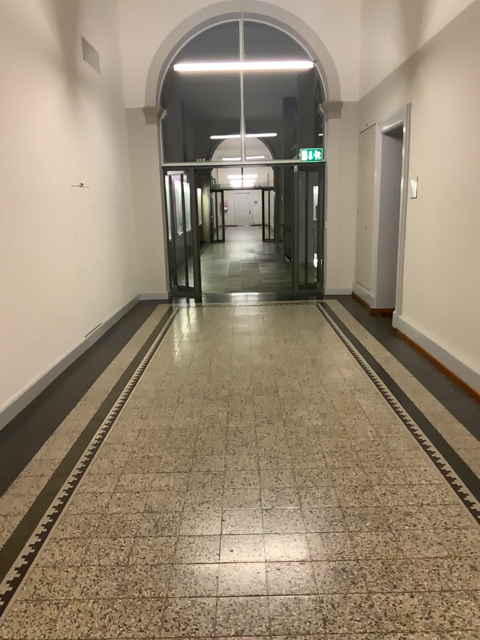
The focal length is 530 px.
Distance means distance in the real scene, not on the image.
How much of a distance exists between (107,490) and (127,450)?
48 centimetres

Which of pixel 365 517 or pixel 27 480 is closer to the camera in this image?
pixel 365 517

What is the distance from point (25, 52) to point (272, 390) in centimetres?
338

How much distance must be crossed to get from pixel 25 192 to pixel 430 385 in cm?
364

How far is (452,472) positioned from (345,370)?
1.90m

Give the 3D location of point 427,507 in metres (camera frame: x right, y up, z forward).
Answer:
(0.94, -0.97, 2.66)

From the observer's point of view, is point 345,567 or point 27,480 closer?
point 345,567

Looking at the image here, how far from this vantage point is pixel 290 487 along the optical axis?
2.88 metres

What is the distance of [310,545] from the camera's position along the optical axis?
2.38m

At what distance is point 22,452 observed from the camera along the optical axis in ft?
11.0

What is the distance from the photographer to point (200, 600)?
2074mm

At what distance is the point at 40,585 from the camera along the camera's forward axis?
2.17m

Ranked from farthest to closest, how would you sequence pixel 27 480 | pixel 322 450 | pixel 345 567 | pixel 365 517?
pixel 322 450
pixel 27 480
pixel 365 517
pixel 345 567

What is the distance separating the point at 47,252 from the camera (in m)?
4.72

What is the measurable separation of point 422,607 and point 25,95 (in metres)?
4.35

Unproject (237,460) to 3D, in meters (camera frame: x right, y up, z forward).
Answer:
(-0.01, -0.89, 3.20)

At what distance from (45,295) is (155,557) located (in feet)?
9.73

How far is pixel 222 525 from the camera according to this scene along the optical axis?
2553mm

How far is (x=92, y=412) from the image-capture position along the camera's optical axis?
3.98 m

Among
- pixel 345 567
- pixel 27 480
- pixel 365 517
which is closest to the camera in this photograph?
pixel 345 567

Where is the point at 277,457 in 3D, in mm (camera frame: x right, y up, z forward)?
(234, -876, 3227)

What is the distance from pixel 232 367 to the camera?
500cm
